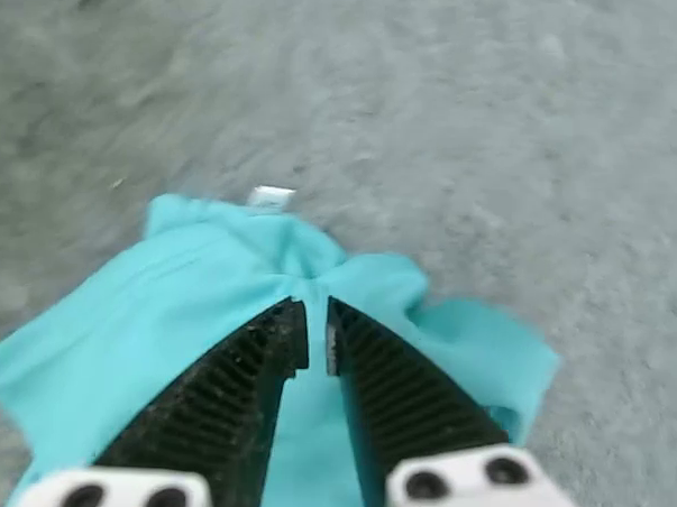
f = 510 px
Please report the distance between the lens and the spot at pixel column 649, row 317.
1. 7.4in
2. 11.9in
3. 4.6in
2. 11.9in
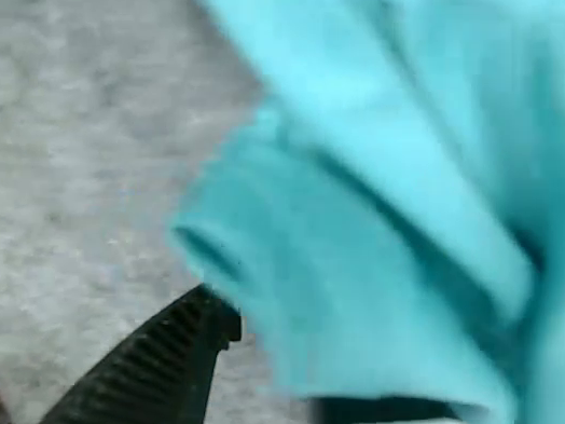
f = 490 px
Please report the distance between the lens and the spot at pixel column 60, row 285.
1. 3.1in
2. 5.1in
2. 5.1in
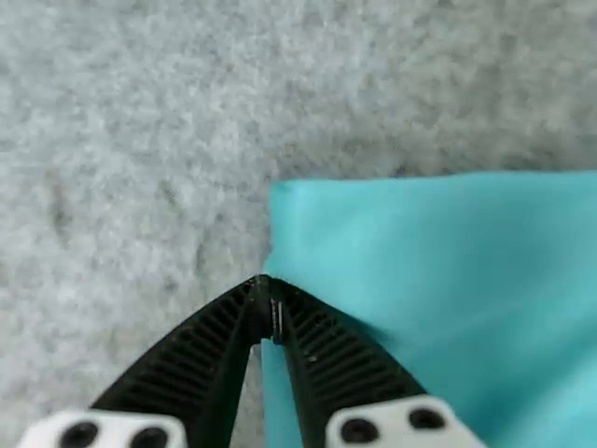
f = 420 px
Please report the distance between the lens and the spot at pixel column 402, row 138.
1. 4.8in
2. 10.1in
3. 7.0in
1. 4.8in
